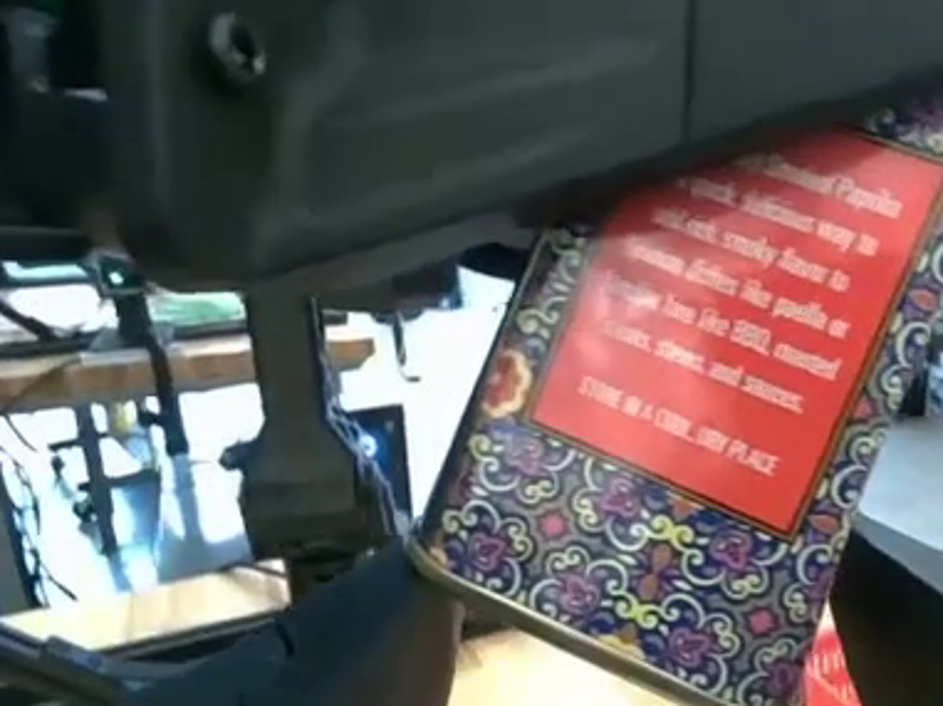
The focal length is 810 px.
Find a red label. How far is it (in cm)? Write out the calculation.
Pixel: (748, 263)
Opposite edges: (658, 477), (801, 143)
Span in pixels = √((801 − 658)² + (477 − 143)²) = 363 px
Real span ≈ 3.4 cm
Depth = focal length × real span / span in pixels = 810 × 3.4 / 363 = 7.6 cm
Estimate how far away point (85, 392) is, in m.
1.342
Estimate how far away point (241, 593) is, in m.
0.655
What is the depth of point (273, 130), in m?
0.064
